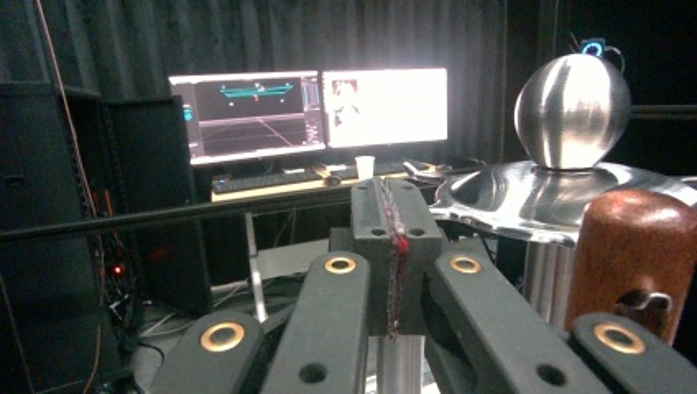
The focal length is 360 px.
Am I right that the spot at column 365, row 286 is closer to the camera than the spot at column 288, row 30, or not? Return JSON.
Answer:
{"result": true}
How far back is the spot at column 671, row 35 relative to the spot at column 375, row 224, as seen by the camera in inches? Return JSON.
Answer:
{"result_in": 38.1}
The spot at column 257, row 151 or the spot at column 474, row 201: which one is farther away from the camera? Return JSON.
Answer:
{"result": "spot at column 257, row 151"}
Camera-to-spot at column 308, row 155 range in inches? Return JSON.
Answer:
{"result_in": 67.9}
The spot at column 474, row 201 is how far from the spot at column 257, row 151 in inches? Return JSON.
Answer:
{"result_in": 58.9}
